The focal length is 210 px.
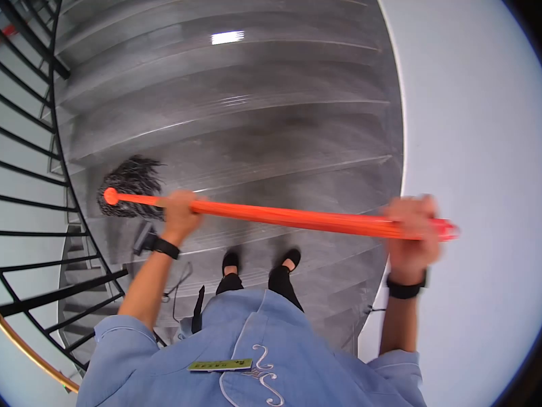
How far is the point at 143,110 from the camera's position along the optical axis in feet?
2.40

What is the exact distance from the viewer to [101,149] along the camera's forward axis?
71.5 cm

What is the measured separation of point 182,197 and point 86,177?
826 mm

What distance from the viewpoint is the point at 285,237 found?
113.1 cm

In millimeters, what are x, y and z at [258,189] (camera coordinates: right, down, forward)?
(-58, -65, 957)

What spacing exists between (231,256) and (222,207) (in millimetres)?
851

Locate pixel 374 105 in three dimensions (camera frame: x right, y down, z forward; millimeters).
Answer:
(563, -508, 918)

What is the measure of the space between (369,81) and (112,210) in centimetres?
142.8

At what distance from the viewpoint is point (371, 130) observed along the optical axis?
0.99 metres

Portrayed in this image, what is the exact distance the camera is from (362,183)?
1.15 m

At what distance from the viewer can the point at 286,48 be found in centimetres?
73.9

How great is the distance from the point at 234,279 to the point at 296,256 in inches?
14.55

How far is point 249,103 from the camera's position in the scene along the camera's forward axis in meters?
0.82

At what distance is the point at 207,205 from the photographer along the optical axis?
36.5 cm

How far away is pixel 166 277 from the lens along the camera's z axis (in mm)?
339

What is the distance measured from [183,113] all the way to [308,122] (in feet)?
1.86

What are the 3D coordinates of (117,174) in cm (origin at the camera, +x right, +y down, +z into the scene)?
(-71.4, -13.5, 77.4)
